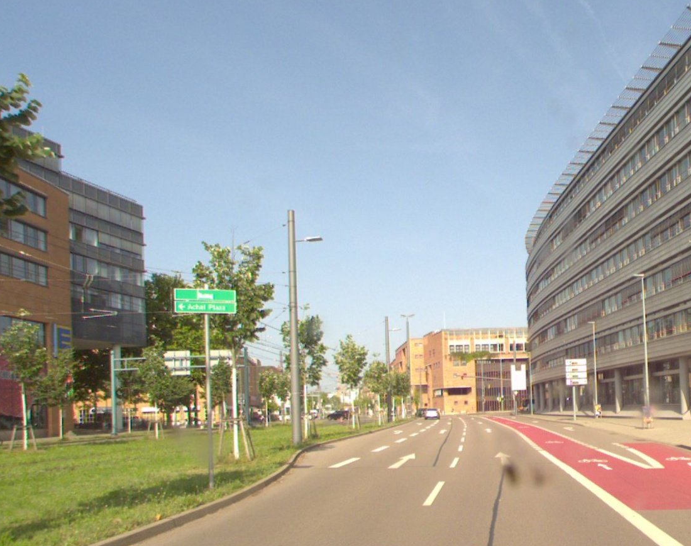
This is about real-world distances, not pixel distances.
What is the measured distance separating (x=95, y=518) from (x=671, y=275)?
38.1 m

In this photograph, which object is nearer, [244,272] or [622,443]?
[244,272]

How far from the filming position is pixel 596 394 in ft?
167

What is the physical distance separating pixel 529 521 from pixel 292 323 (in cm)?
2025

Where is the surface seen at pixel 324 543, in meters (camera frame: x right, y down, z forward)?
(-0.26, 2.97, 6.81)

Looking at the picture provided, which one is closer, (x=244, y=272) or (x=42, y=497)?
(x=42, y=497)

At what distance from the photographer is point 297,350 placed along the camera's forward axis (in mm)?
26841

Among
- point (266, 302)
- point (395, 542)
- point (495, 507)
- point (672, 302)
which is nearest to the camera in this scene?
point (395, 542)

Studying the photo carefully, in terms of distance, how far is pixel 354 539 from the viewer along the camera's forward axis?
272 inches

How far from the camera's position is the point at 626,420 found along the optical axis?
3970 centimetres

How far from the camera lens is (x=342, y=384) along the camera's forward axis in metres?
40.4

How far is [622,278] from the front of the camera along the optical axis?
46192mm

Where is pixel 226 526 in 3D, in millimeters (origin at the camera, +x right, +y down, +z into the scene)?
(-1522, 3252, 8278)

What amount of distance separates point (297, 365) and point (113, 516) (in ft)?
57.7

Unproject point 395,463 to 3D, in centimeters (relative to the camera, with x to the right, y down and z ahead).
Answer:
(131, 515, 1684)

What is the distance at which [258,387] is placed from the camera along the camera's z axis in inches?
2533

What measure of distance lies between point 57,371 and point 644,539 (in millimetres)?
54127

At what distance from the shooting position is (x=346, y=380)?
1576 inches

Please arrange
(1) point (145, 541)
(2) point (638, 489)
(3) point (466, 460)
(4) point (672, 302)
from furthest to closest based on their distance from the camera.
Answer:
(4) point (672, 302) > (3) point (466, 460) > (2) point (638, 489) > (1) point (145, 541)

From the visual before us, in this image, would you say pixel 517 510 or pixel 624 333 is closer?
pixel 517 510

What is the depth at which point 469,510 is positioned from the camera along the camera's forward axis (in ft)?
27.4

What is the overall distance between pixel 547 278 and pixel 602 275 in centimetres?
1966

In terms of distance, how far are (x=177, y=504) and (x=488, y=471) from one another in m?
7.02
